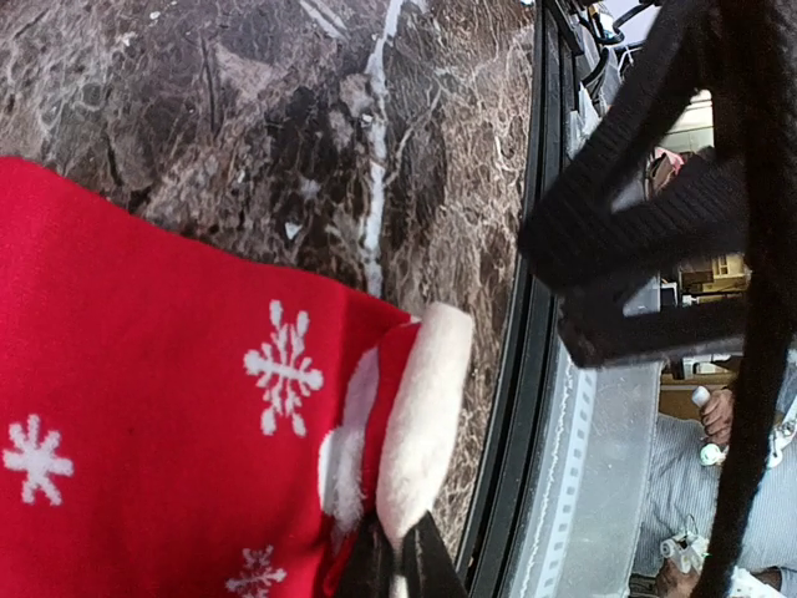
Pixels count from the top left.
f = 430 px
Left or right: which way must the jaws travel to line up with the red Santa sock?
I'm going with left.

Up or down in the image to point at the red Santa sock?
Move the hand up.

